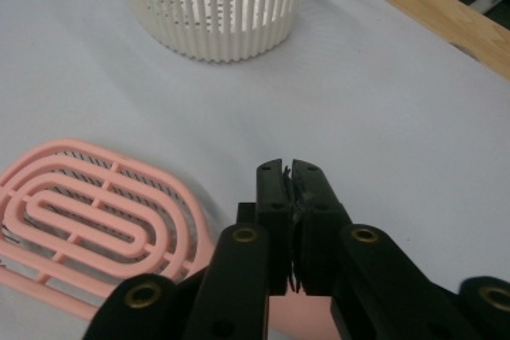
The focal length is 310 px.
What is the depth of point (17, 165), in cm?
16.0
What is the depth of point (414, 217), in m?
0.192
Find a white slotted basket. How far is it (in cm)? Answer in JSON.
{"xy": [217, 31], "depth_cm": 20.9}
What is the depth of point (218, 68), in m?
0.236
